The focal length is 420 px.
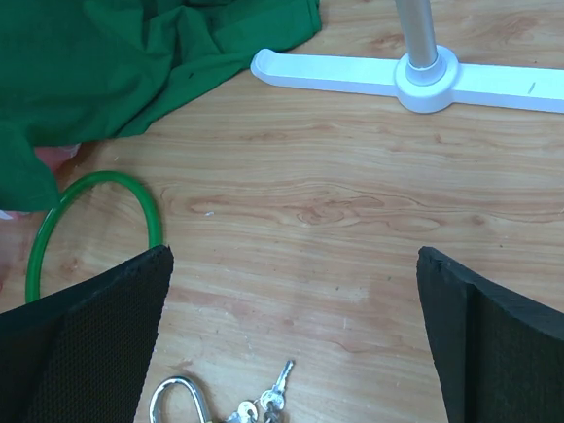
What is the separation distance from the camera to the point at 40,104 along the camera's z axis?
17.13 inches

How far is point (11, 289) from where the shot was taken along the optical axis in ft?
1.716

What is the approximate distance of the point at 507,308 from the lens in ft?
0.282

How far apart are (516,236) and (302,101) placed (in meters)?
0.245

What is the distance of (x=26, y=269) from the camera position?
0.523m

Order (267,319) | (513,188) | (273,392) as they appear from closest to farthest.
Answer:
(513,188)
(273,392)
(267,319)

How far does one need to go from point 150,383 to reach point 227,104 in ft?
0.985

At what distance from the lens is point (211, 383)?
15.02 inches

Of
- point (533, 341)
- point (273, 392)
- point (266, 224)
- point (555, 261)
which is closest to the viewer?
point (533, 341)

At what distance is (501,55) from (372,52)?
12.4 cm

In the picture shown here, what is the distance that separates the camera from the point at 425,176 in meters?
0.361

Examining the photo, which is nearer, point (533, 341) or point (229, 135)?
point (533, 341)

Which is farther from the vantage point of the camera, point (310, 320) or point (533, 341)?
point (310, 320)

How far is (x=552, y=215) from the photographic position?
31.0cm

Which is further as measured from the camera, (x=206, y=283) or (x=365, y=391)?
(x=206, y=283)

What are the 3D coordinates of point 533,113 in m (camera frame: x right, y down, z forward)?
(0.215, -0.084, 0.340)

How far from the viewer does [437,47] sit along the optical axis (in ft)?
1.176

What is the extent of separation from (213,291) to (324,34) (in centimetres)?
29.9

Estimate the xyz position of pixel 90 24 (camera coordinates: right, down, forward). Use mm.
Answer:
(-199, -195, 444)

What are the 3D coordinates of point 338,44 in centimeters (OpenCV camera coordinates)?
(6.2, -18.1, 44.5)

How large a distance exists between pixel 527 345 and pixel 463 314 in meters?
0.030

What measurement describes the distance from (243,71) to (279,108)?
0.077 m

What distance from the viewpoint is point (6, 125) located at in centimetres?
40.9
